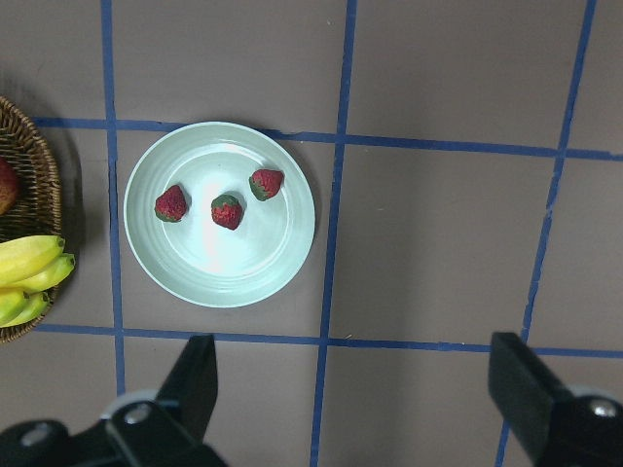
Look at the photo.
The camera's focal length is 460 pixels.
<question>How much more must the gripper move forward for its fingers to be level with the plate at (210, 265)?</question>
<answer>Projected onto the approach axis, the distance from the fingertips to the plate at (210, 265) comes to 32.8 centimetres.</answer>
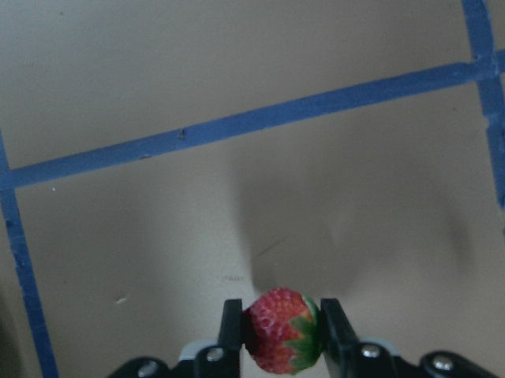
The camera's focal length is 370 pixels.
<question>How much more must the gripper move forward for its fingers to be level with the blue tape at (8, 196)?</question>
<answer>Projected onto the approach axis, the distance from the fingertips to the blue tape at (8, 196) comes to 3.5 centimetres.</answer>
